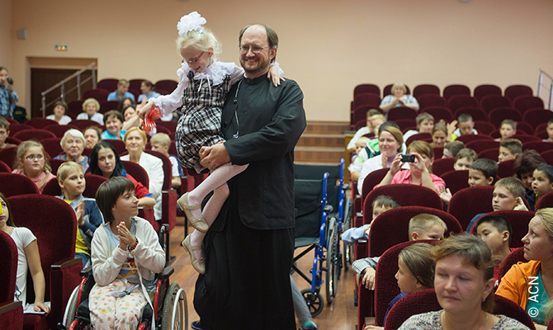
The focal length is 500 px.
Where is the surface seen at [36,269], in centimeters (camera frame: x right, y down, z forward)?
(-112, 49, 233)

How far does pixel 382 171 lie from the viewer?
3471 millimetres

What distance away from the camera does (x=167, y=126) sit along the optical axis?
704 centimetres

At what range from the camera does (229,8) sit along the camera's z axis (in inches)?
427

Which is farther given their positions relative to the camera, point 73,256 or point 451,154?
point 451,154

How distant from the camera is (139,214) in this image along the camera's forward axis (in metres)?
3.26

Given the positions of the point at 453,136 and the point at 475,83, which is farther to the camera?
the point at 475,83

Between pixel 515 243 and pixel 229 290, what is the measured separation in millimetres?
1611

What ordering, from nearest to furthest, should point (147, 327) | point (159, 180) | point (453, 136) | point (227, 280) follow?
point (227, 280), point (147, 327), point (159, 180), point (453, 136)

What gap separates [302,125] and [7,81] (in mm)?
8605

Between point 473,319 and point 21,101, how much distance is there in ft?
38.8

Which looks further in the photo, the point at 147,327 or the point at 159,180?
the point at 159,180

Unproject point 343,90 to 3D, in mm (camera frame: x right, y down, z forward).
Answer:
(1453, -1614, 10758)

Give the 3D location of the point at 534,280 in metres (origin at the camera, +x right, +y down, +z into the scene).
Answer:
(0.95, 0.42, 1.84)

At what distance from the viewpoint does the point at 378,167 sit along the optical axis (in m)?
3.79

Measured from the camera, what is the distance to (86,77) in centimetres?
1134

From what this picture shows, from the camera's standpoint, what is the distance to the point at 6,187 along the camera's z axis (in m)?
3.02

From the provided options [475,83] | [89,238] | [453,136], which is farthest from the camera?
[475,83]

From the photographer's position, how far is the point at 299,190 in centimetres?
358

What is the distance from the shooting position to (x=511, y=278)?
6.13ft

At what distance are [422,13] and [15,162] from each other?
9.06 metres

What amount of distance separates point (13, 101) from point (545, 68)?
10.5 meters

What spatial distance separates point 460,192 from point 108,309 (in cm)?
211
